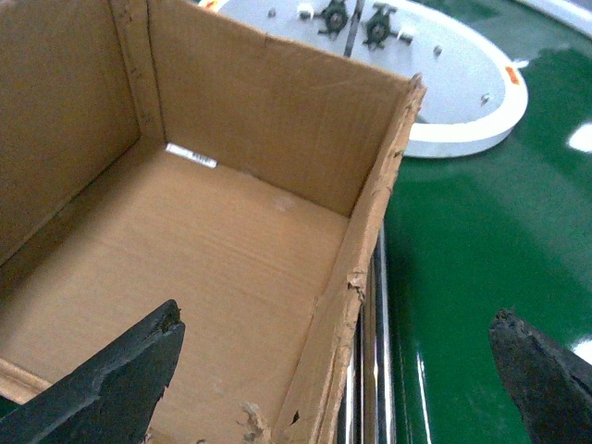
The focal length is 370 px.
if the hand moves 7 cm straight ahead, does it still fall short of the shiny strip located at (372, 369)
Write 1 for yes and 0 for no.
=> 1
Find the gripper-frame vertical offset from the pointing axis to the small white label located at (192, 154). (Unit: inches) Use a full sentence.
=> The TCP, moving up or down in the gripper's own frame to center on the small white label located at (192, 154), needs to go 3.4 in down.
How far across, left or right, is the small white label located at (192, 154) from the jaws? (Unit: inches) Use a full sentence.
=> The lateral offset of the small white label located at (192, 154) from the gripper fingertips is 6.2 in left.
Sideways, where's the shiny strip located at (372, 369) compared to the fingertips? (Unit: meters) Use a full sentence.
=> Lining my fingers up with the shiny strip located at (372, 369) takes a sideways move of 0.056 m right.
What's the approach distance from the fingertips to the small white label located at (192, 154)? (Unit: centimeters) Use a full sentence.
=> Depth-wise, along the approach, the small white label located at (192, 154) lies in front of the fingers by 38.6 cm.
